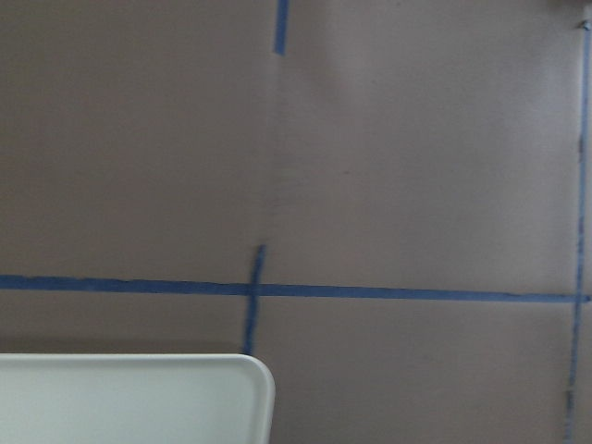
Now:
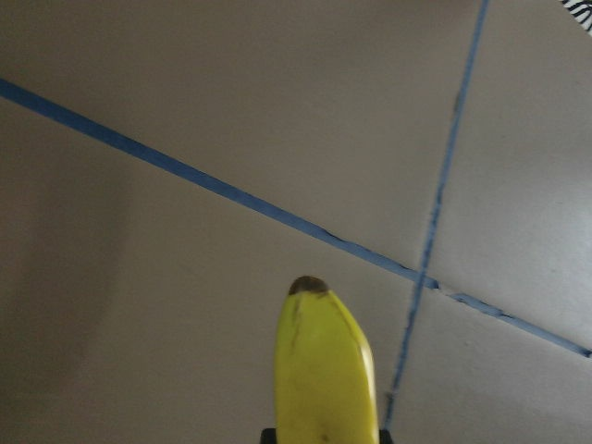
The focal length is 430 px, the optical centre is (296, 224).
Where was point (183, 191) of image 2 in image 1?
[486, 311]
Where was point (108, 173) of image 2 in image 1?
[447, 321]
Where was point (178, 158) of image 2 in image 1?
[477, 292]
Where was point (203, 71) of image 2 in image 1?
[472, 226]
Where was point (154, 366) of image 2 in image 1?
[504, 428]
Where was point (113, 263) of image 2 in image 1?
[466, 375]
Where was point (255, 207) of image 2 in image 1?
[527, 300]
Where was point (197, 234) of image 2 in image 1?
[501, 335]
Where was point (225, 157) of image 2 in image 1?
[501, 276]
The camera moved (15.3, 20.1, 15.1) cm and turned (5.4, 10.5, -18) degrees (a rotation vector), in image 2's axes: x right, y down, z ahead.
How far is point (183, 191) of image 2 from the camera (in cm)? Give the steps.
In image 1: (486, 311)
Lens distortion: small
Without the rotation = (486, 311) rotated by (-5.4, -10.5, 18) degrees = (363, 389)
Disparity in y = 389 - 191 = 198 px
Pixels from centre = 389 - 224 = 165 px
Depth = (focal length · move down - pixels from centre · move ahead) / disparity = (430 · 20.1 - 165 · 15.1) / 198 = (8643 - 2491.5) / 198 = 6151.5 / 198 = 31.1 cm
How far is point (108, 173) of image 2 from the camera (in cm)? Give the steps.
In image 1: (447, 321)
Lens distortion: small
Without the rotation = (447, 321) rotated by (-5.4, -10.5, 18) degrees = (325, 389)
Disparity in x = 325 - 108 = 217 px
Pixels from centre = 325 - 296 = 29 px
Depth = (focal length · move right - pixels from centre · move ahead) / disparity = (430 · 15.3 - 29 · 15.1) / 217 = (6579 - 437.9) / 217 = 6141.1 / 217 = 28.3 cm
